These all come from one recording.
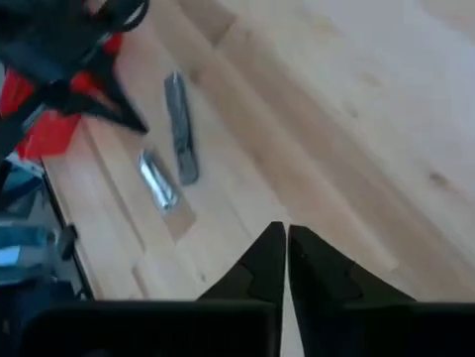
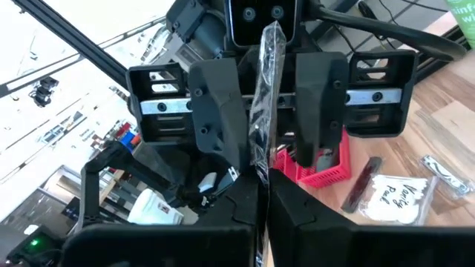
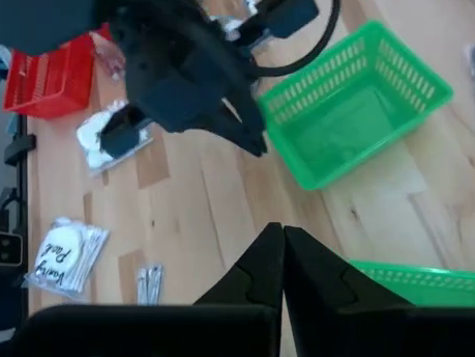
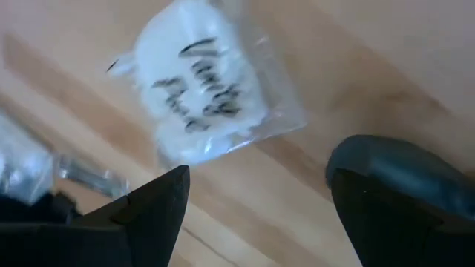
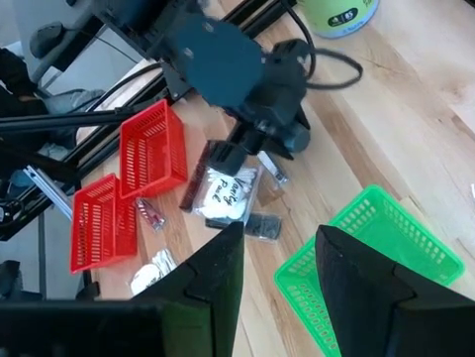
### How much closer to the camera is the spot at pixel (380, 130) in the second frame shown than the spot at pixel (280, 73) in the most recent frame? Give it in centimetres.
13.9

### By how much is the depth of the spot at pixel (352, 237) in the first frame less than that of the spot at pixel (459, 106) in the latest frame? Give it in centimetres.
11.8

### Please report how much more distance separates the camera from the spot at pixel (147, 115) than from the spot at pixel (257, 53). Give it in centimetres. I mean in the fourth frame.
4.8

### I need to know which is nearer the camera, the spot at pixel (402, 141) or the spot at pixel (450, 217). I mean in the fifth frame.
spot at pixel (450, 217)

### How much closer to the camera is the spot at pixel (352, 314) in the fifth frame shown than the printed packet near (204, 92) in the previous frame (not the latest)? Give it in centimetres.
5.0

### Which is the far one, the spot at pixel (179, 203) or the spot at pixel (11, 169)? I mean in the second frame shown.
spot at pixel (11, 169)

